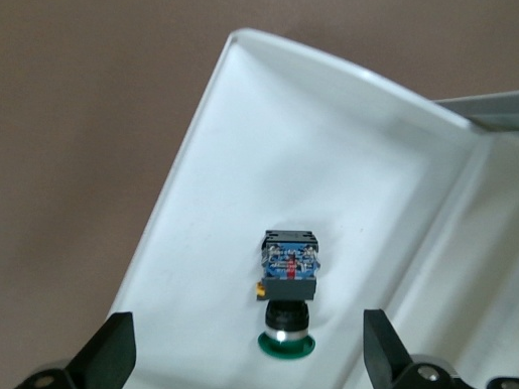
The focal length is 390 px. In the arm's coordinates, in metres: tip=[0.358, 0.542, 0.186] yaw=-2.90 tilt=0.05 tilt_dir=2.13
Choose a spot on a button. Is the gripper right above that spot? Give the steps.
Button: at (288, 285)
Going straight down, the gripper lands at: (254, 238)
Gap right in the picture ≈ 0.021 m
Gap up in the picture ≈ -0.022 m
Picture right, in the arm's axes = (cos(yaw), sin(yaw)) = (cos(-2.90), sin(-2.90)) = (-0.971, -0.239)
Picture up, in the arm's axes = (-sin(yaw), cos(yaw)) = (0.239, -0.971)
Move = gap right * picture right + gap up * picture up = 0.021 * (-0.971, -0.239) + (-0.022) * (0.239, -0.971) = (-0.026, 0.016) m
Target = tip + move = (0.358, 0.542) + (-0.026, 0.016) = (0.332, 0.558) m
Distance to move = sqrt((-0.026)^2 + 0.016^2) = 0.031 m
Lined up (within 0.02 m)? 0.031 >= 0.02, so no
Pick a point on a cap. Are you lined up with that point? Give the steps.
Cap: at (286, 346)
Going straight down, the gripper lands at: (254, 238)
Gap right in the picture ≈ 0.020 m
Gap up in the picture ≈ -0.068 m
Picture right, in the arm's axes = (cos(yaw), sin(yaw)) = (cos(-2.90), sin(-2.90)) = (-0.971, -0.239)
Picture up, in the arm's axes = (-sin(yaw), cos(yaw)) = (0.239, -0.971)
Move = gap right * picture right + gap up * picture up = 0.020 * (-0.971, -0.239) + (-0.068) * (0.239, -0.971) = (-0.036, 0.061) m
Target = tip + move = (0.358, 0.542) + (-0.036, 0.061) = (0.322, 0.603) m
Distance to move = sqrt((-0.036)^2 + 0.061^2) = 0.071 m
Lined up (within 0.02 m)? 0.071 >= 0.02, so no
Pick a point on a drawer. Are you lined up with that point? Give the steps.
Drawer: at (282, 163)
Going straight down, the gripper lands at: (254, 238)
Gap right in the picture ≈ 0.019 m
Gap up in the picture ≈ 0.052 m
Picture right, in the arm's axes = (cos(yaw), sin(yaw)) = (cos(-2.90), sin(-2.90)) = (-0.971, -0.239)
Picture up, in the arm's axes = (-sin(yaw), cos(yaw)) = (0.239, -0.971)
Move = gap right * picture right + gap up * picture up = 0.019 * (-0.971, -0.239) + 0.052 * (0.239, -0.971) = (-0.006, -0.055) m
Target = tip + move = (0.358, 0.542) + (-0.006, -0.055) = (0.352, 0.487) m
Distance to move = sqrt((-0.006)^2 + (-0.055)^2) = 0.055 m
Lined up (within 0.02 m)? 0.055 >= 0.02, so no
